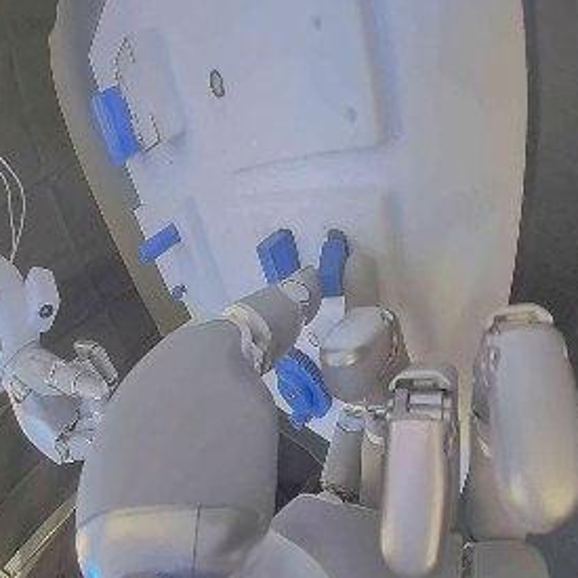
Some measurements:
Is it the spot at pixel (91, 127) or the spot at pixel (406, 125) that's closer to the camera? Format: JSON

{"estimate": "spot at pixel (406, 125)"}

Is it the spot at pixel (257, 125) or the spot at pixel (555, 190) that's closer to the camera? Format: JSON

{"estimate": "spot at pixel (555, 190)"}

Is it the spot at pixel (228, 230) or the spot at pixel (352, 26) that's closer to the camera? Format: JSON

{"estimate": "spot at pixel (352, 26)"}

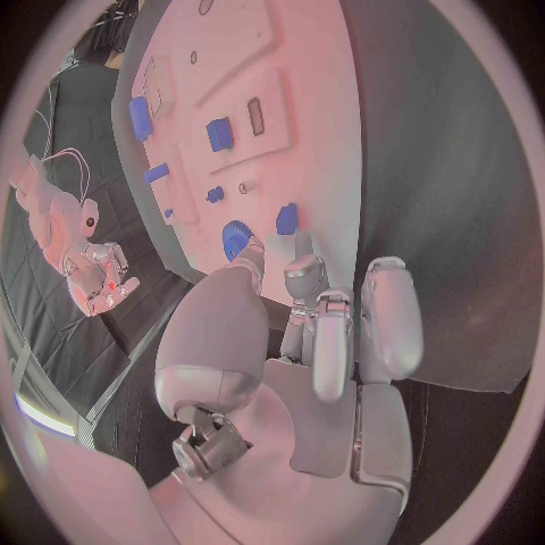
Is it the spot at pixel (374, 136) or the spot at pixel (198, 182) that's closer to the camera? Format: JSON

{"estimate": "spot at pixel (374, 136)"}

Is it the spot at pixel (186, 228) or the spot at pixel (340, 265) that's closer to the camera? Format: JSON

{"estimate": "spot at pixel (340, 265)"}

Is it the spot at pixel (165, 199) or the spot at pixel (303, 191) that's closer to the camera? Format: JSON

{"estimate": "spot at pixel (303, 191)"}

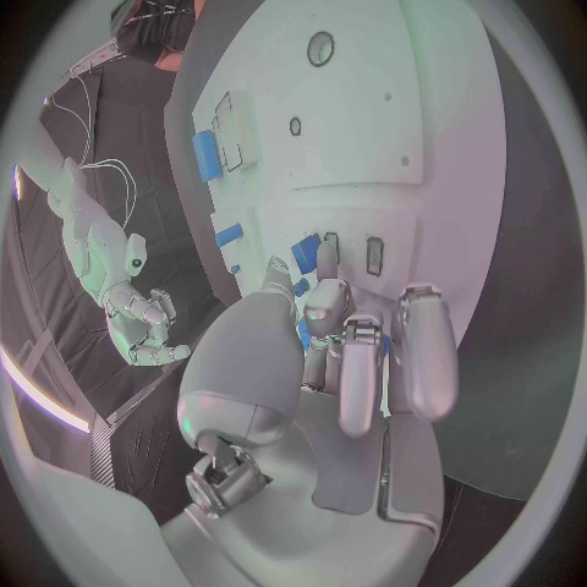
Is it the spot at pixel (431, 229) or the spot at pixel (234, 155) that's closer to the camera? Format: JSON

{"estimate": "spot at pixel (431, 229)"}

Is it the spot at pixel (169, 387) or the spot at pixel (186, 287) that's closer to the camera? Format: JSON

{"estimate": "spot at pixel (169, 387)"}

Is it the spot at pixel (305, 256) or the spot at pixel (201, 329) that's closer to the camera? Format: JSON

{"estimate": "spot at pixel (305, 256)"}

